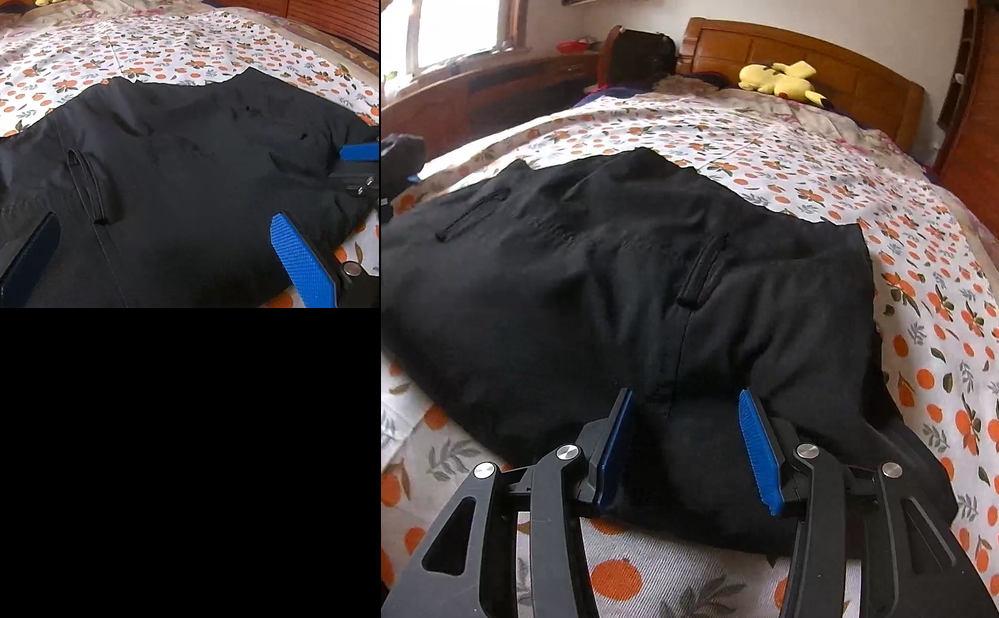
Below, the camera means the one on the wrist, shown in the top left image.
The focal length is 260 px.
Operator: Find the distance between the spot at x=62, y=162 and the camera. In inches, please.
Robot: 9 inches.
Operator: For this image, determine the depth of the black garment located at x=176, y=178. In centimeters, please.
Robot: 21 centimeters.
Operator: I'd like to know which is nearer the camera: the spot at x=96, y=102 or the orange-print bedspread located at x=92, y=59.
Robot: The spot at x=96, y=102.
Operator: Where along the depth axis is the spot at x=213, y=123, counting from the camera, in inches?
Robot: 11 inches.
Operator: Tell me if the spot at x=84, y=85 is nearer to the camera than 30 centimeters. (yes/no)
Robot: No.
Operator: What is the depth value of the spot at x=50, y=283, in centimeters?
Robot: 13 centimeters.
